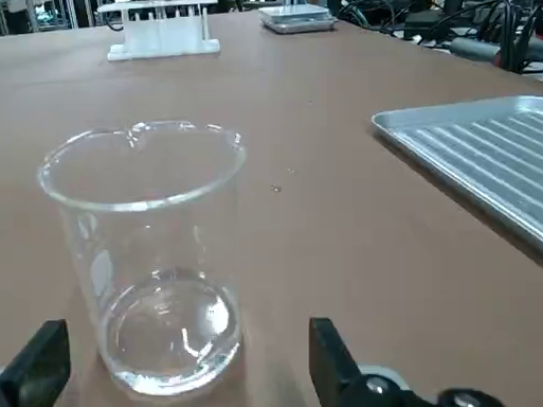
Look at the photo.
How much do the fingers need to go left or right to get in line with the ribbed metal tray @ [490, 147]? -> 246 millimetres right to line up with the ribbed metal tray.
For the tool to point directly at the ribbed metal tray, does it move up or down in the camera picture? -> Nudge it up.
